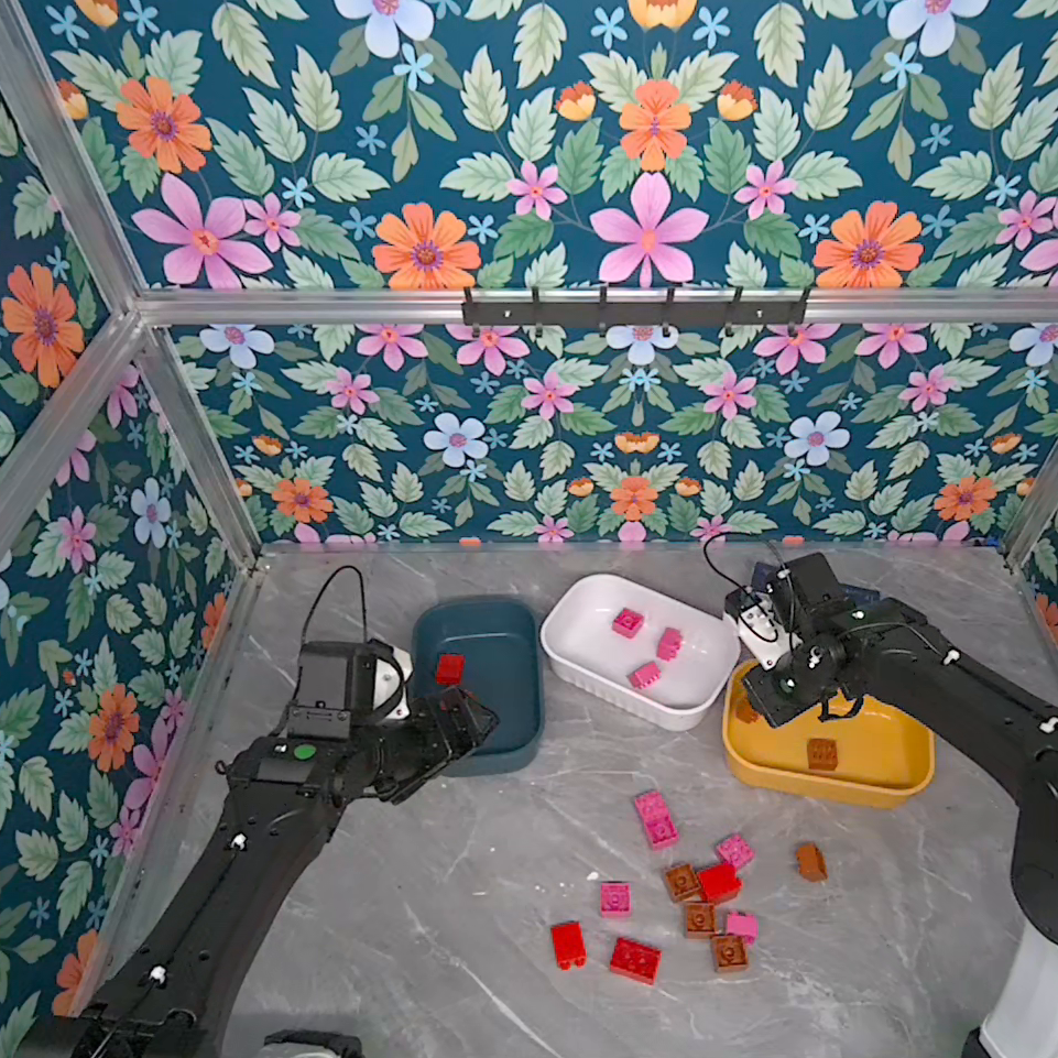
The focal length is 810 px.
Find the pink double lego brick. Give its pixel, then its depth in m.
(660, 825), 0.925 m
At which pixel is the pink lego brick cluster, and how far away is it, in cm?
(615, 897), 86.7 cm
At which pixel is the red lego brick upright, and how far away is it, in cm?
(568, 939), 85.4 cm
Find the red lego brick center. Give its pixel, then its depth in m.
(719, 885), 0.879 m
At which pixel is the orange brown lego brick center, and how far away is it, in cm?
(683, 882), 88.7 cm
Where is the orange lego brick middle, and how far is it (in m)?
(698, 920), 0.857 m
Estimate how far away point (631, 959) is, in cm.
83.9
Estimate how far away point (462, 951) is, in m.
0.859
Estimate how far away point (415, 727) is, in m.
0.742
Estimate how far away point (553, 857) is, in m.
0.917
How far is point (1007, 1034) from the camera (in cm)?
63.8
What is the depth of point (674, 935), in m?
0.866
